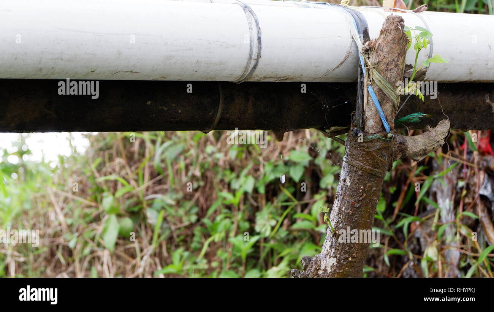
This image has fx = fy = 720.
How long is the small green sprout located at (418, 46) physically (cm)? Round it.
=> Estimated 10 cm.
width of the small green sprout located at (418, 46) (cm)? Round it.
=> 6 cm or so.
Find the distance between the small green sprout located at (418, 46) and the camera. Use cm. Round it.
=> It's roughly 100 cm from the lens.
